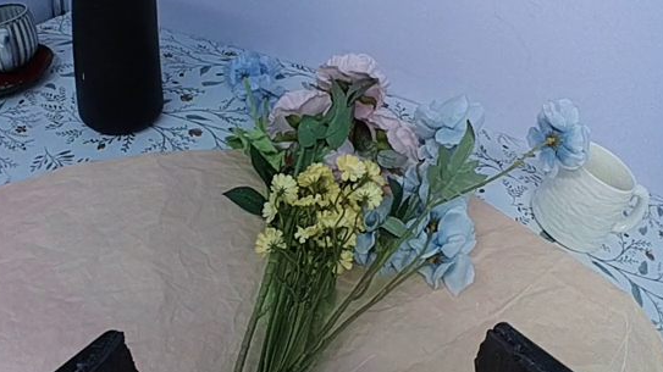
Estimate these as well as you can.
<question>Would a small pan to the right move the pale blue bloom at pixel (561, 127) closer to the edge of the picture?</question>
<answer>no</answer>
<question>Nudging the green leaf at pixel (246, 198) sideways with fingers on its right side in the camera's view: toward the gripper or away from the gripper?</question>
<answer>away from the gripper</answer>
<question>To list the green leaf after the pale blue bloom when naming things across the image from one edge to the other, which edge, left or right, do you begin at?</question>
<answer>right</answer>
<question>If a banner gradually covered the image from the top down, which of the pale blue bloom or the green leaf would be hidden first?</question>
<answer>the pale blue bloom</answer>
